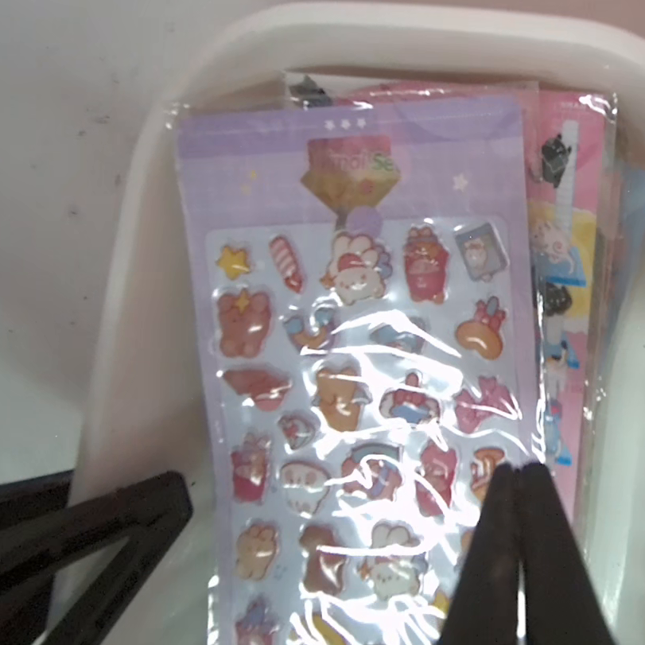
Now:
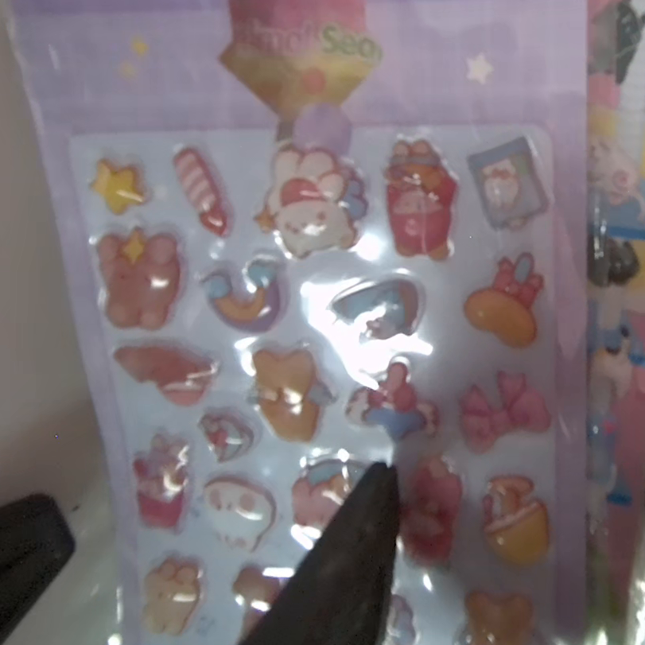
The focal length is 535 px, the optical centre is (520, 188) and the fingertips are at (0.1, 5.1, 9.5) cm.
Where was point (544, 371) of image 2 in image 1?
[508, 375]
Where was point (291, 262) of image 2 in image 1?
[342, 308]
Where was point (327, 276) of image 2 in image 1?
[365, 316]
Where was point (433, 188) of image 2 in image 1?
[433, 256]
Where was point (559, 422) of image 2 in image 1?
[519, 410]
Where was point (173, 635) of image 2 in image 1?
[256, 581]
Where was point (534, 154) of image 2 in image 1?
[496, 233]
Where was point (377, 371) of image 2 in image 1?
[399, 380]
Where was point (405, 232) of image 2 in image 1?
[416, 286]
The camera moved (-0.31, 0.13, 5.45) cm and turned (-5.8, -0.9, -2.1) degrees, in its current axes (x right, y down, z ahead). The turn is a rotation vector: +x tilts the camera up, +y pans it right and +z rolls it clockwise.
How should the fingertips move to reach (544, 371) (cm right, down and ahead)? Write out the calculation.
Match in image 1: (508, 375)
Lens distortion: small, but non-square pixels can throw off triangulation
Depth: about 9.9 cm
Right of the camera: about 0.4 cm
Down from the camera: about 3.2 cm
Offset = (right, down, depth) - fingertips = (0.4, 3.2, 9.9) - (0.1, 5.1, 9.5) = (0.3, -1.9, 0.4) cm
Between the fingers? maybe
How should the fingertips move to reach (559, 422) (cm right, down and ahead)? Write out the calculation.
Match in image 1: (519, 410)
Lens distortion: small, but non-square pixels can throw off triangulation
Depth: about 10.0 cm
Right of the camera: about 0.7 cm
Down from the camera: about 4.1 cm
Offset = (right, down, depth) - fingertips = (0.7, 4.1, 10.0) - (0.1, 5.1, 9.5) = (0.6, -1.0, 0.5) cm
Between the fingers? maybe
